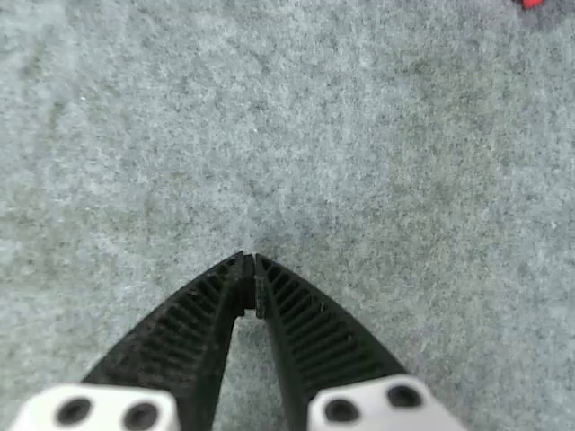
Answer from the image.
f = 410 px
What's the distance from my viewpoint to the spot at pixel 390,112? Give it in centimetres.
About 14.9 centimetres

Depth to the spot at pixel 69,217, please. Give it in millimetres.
About 130 millimetres

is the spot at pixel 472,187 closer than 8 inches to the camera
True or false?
True

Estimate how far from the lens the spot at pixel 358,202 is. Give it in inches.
About 5.8 inches

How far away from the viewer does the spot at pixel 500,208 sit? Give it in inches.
About 6.1 inches

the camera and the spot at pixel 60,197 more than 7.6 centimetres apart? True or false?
True

